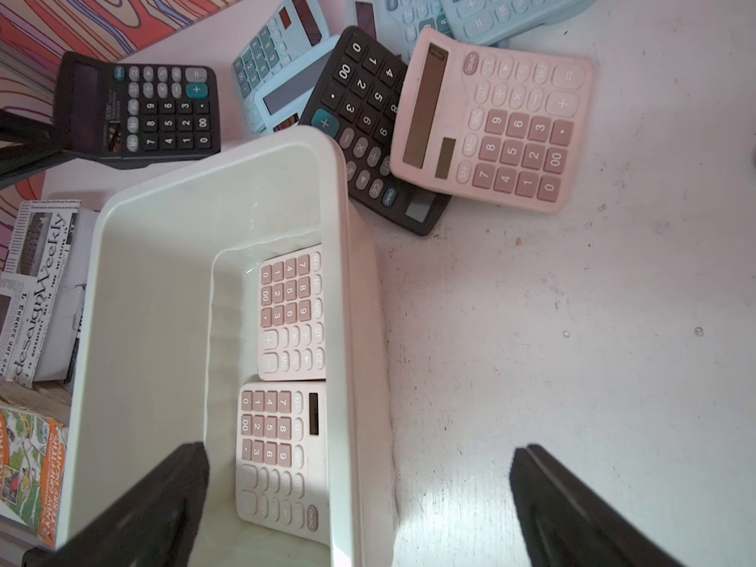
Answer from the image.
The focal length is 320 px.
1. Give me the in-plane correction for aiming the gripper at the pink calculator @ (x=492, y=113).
About 4.1 inches to the right and 3.5 inches up.
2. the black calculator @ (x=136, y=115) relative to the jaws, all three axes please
9.0 inches to the left, 3.4 inches up and 11.2 inches forward, gripper frame.
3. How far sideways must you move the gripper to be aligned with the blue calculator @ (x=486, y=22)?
Should be 4.1 inches to the right.
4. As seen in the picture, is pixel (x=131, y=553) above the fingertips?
No.
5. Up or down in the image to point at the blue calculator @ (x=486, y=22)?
Up, in the camera frame.
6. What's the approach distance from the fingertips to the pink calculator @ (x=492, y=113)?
That'd be 9.2 inches.
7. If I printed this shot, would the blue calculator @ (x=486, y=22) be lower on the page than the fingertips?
No.
